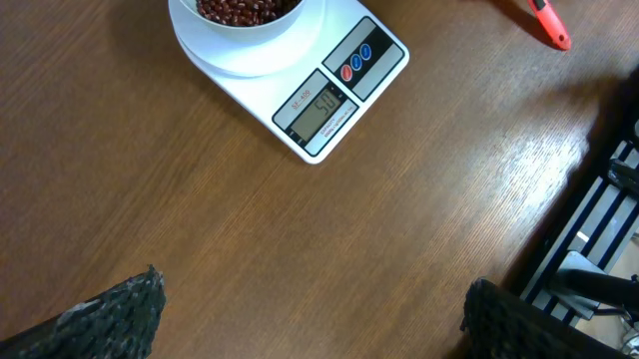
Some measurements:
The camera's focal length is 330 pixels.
From the fingertips, the distance to the scale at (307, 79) comes to 249 mm.
Centering the claw on the bowl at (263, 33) means moving it 46 mm to the left and 64 mm up.
The fingertips would draw even with the bowl after a forward move of 219 mm.
